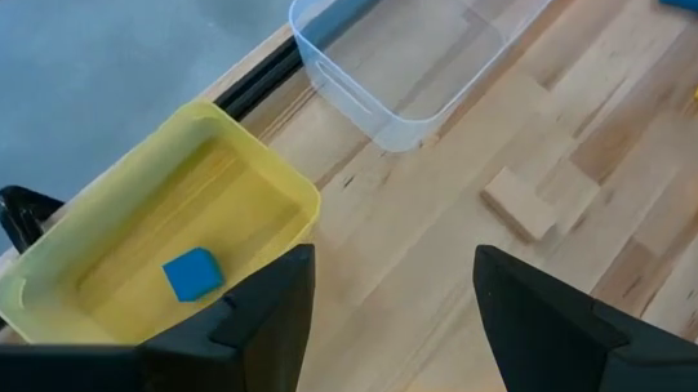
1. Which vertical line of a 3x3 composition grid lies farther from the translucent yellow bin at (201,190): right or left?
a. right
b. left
a.
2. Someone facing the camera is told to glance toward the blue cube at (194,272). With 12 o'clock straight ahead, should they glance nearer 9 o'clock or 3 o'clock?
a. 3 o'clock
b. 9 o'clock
a.
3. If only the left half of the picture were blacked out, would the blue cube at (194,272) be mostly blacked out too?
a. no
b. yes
b.
